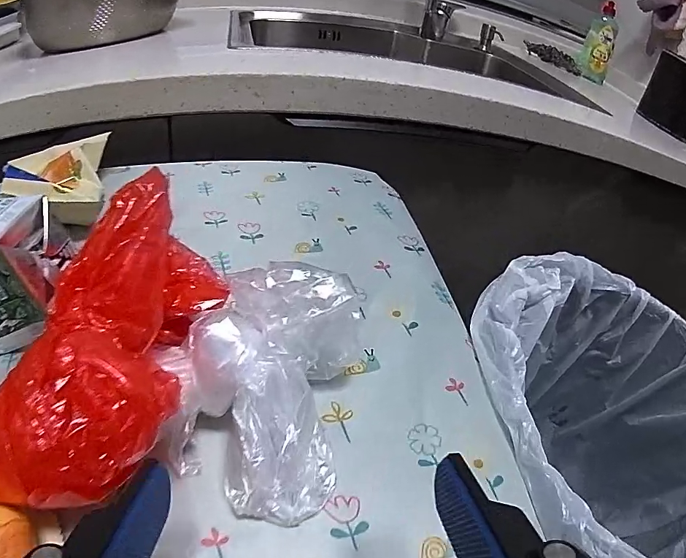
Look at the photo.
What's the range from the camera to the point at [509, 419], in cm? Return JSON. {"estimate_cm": 20.3}
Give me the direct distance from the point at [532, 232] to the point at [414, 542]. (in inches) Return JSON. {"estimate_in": 20.9}
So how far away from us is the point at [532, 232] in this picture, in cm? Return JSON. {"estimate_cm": 59.9}
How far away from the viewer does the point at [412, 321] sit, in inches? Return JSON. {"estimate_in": 9.9}
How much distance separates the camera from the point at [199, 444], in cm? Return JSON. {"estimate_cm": 17.6}
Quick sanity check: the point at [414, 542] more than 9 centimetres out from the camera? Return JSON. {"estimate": true}
